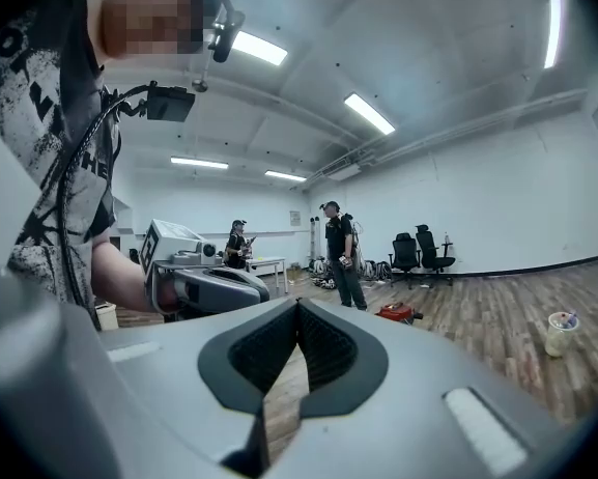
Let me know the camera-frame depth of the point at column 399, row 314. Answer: about 3.7 feet
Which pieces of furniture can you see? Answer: Two black office chairs and a white table.
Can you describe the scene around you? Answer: I'm in a large, pale room with a wood-look floor and long ceiling lights. Close by on the left, someone in a black and white patterned shirt is holding a gripper device, and two other people in dark clothes and caps are further back. My own gripper jaws fill the bottom of the view.
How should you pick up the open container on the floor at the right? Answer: Grip it gently around its sides and keep it upright so nothing inside falls out.
